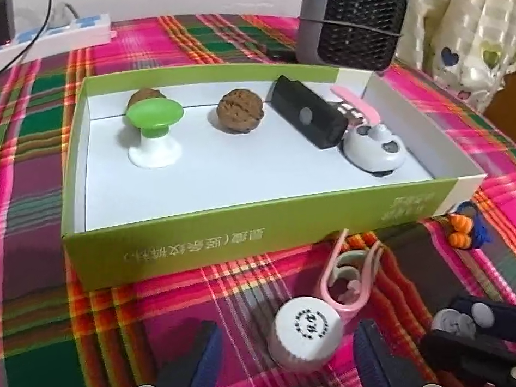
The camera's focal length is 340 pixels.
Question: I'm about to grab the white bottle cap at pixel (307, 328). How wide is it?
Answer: That'd be about 0.025 metres.

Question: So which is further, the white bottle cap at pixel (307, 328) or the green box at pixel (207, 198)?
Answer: The green box sits farther back.

